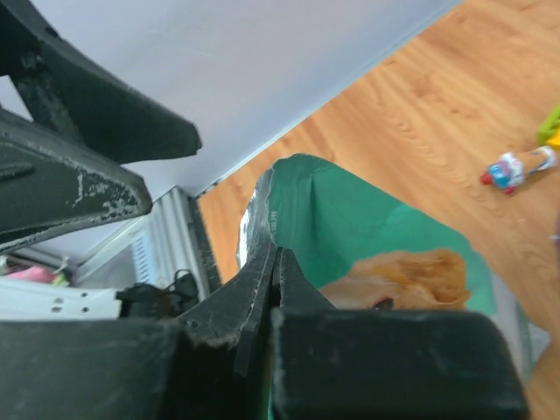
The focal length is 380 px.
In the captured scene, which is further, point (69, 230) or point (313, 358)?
point (69, 230)

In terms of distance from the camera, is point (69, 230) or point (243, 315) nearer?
point (243, 315)

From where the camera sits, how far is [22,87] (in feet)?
0.57

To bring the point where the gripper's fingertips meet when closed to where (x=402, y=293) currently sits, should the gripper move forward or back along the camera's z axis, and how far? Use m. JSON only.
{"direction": "forward", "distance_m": 0.034}

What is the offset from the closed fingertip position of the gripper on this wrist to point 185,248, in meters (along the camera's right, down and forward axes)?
(-0.169, 0.052, 0.535)

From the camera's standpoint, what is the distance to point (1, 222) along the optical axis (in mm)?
126

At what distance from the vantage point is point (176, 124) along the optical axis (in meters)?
0.18

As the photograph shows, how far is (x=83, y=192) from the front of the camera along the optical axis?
12.0 centimetres

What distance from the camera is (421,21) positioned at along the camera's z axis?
65.5cm

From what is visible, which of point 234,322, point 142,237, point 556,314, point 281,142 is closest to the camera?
point 234,322

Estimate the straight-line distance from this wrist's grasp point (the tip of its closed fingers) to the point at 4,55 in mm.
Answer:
148

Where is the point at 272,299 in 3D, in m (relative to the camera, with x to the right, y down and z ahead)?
(-0.002, 0.024, 0.099)

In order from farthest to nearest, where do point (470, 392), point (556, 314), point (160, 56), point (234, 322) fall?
1. point (160, 56)
2. point (556, 314)
3. point (234, 322)
4. point (470, 392)

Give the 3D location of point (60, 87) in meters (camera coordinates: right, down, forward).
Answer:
(-0.099, -0.056, 0.171)

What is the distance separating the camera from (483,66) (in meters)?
0.54

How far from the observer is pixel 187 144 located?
181mm

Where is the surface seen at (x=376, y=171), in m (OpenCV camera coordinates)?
(0.145, -0.058, 0.555)

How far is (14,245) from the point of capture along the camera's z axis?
0.13m

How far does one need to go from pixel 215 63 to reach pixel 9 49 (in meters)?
0.48

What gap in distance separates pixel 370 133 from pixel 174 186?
1.337ft

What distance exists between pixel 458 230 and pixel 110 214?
17.12 inches

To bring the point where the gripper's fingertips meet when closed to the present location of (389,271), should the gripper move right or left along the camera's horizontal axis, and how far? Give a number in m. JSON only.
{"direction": "right", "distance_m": 0.056}

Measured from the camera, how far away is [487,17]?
572mm

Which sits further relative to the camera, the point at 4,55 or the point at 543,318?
the point at 543,318

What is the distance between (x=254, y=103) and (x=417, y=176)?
32.9 centimetres

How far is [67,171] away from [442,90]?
1.855 ft

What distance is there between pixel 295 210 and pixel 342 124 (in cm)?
49.5
